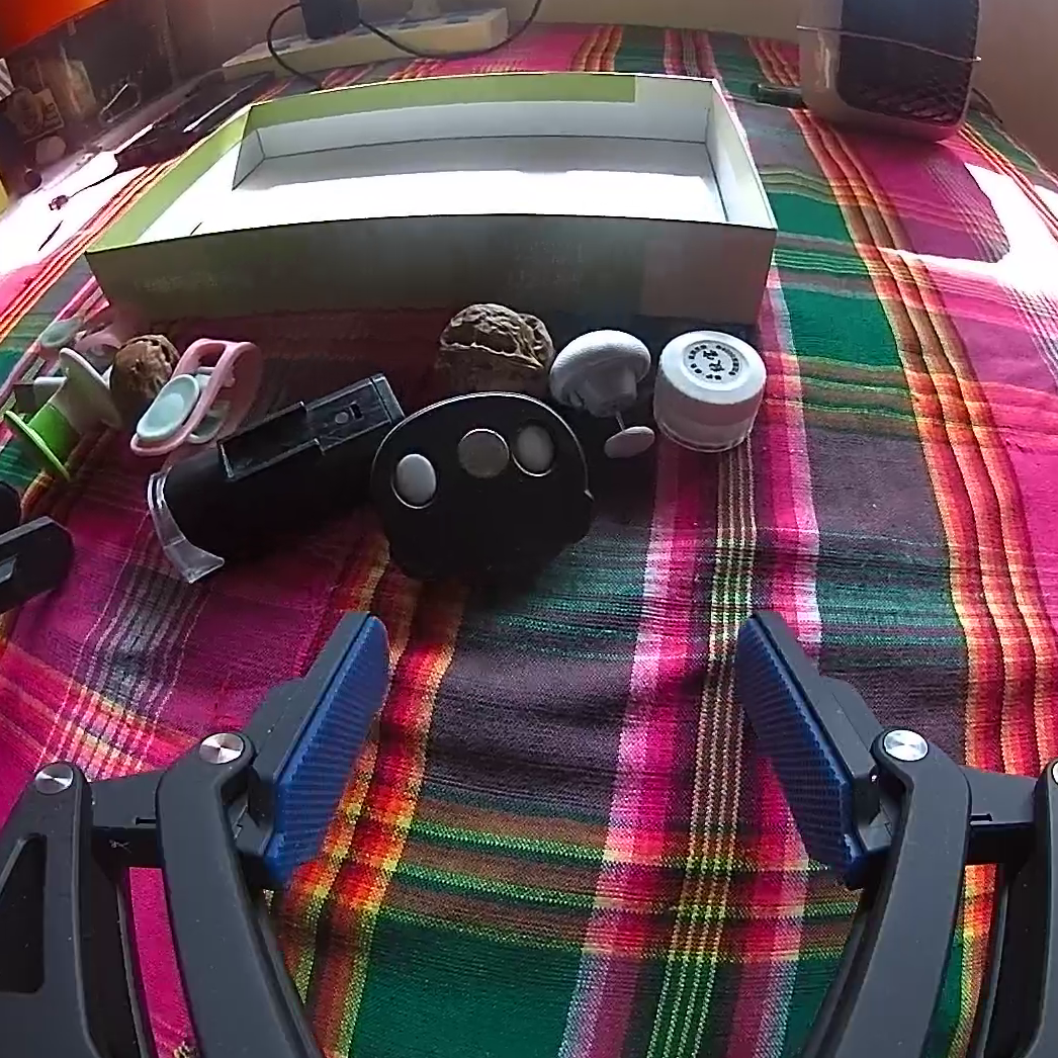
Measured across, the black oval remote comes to five centimetres.
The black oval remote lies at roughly thirteen centimetres from the camera.
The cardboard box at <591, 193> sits twenty-four centimetres from the camera.
